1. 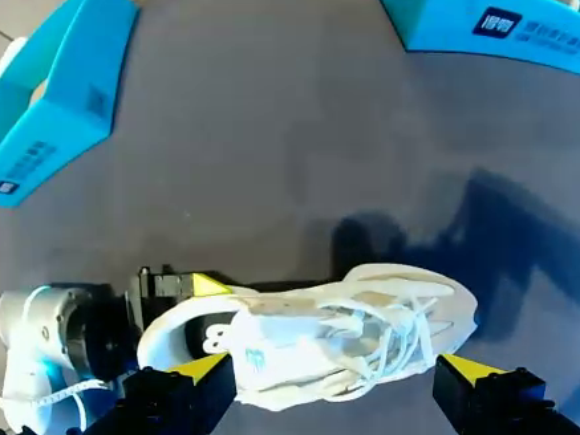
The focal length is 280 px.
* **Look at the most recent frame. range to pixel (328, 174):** 0.28 m
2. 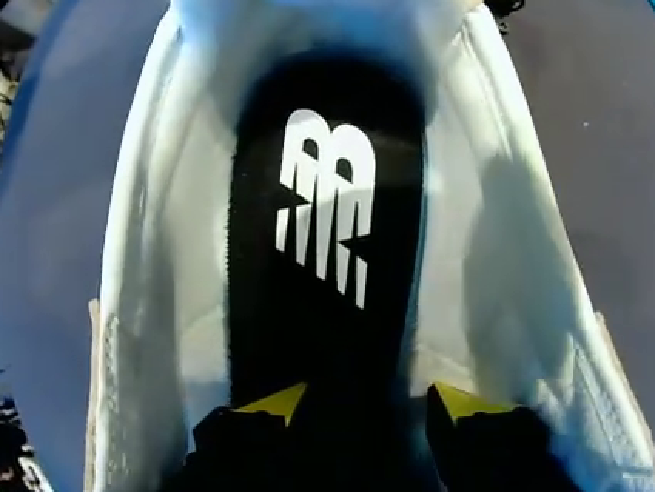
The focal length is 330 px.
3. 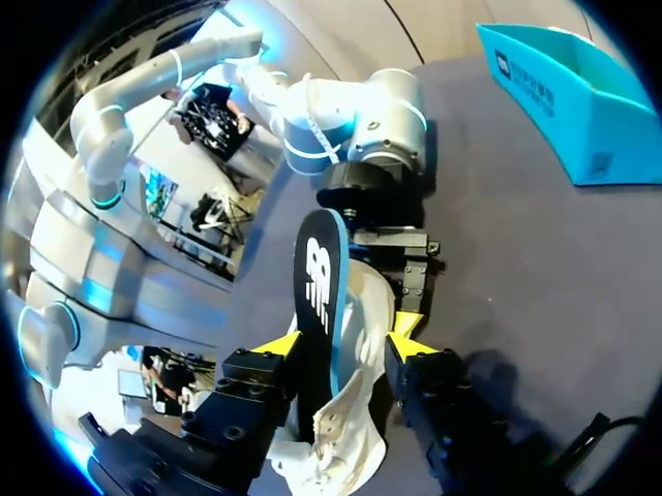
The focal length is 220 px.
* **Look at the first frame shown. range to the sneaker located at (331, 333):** 0.17 m
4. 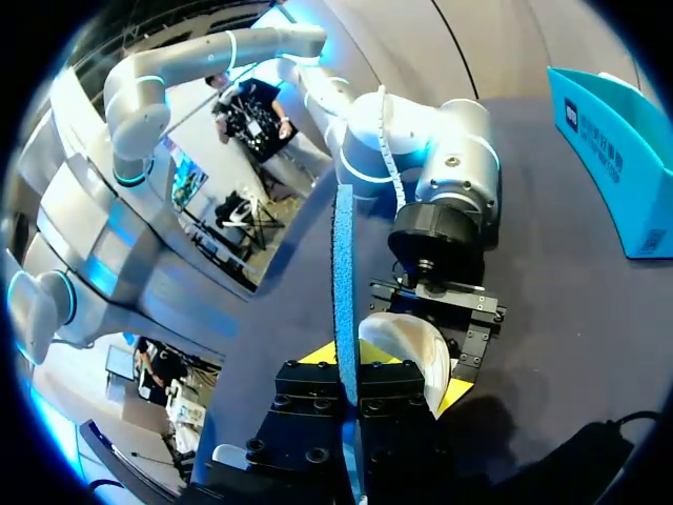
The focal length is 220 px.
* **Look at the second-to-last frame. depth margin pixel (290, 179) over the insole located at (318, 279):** 0.37 m
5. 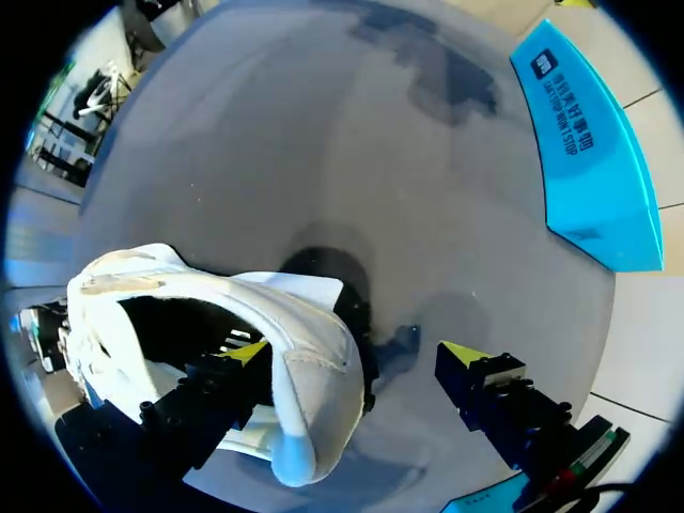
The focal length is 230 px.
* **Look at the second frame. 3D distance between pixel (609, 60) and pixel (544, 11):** 0.05 m
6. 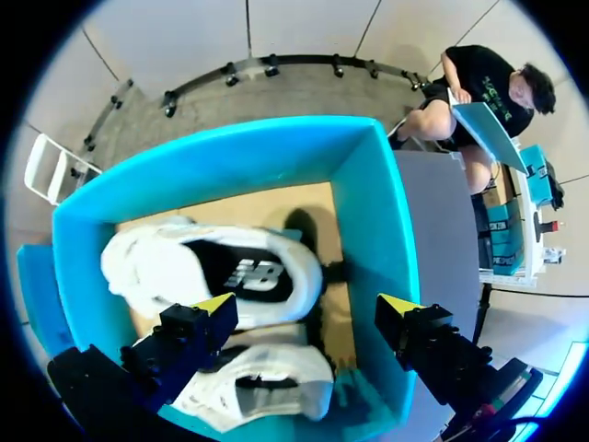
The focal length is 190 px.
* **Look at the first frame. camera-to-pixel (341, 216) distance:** 0.27 m
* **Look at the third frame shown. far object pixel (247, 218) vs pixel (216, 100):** pixel (247, 218)
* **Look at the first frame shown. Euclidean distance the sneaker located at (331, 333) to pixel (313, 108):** 0.23 m
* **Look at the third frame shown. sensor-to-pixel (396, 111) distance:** 0.22 m
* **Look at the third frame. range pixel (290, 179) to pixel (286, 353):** 0.49 m
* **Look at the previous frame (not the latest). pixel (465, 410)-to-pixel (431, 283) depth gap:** 0.10 m
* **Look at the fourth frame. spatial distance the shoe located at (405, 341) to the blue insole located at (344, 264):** 0.07 m
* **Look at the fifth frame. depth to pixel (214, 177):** 0.15 m
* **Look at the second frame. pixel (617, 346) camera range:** 0.11 m
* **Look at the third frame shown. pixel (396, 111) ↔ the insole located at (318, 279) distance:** 0.22 m
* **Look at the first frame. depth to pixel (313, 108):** 0.29 m
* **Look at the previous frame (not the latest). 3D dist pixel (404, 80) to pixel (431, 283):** 0.21 m
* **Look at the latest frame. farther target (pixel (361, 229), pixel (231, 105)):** pixel (231, 105)
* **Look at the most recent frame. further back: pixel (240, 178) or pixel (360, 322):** pixel (360, 322)
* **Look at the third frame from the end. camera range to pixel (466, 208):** 0.19 m
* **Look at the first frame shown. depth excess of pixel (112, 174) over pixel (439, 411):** 0.10 m
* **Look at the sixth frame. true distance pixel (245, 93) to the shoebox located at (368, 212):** 1.37 m
